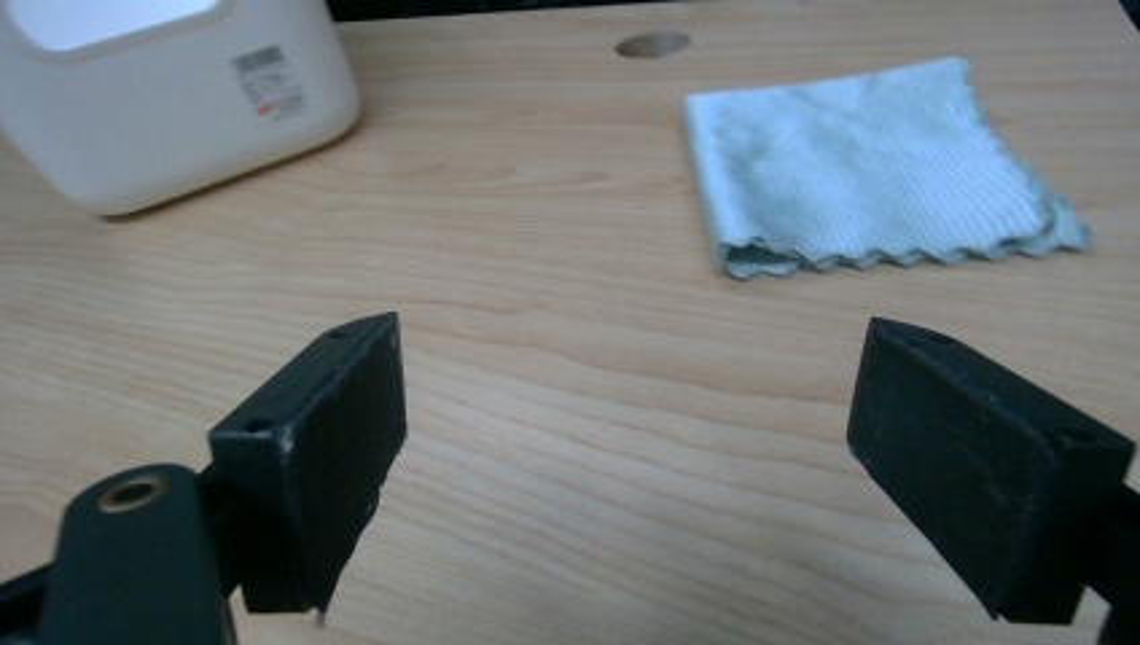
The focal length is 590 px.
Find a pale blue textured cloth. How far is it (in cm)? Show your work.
Location: (861, 173)
Edges: (700, 182), (1008, 155)
Size in the image = sqrt((1008 - 700)^2 + (182 - 155)^2) = 309 px
True size: about 11.6 cm
Depth = focal length * true size / size in the image = 590 * 11.6 / 309 = 22.1 cm
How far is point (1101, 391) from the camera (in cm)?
15.1
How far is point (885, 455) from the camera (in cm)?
9.1
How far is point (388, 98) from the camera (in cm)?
39.6
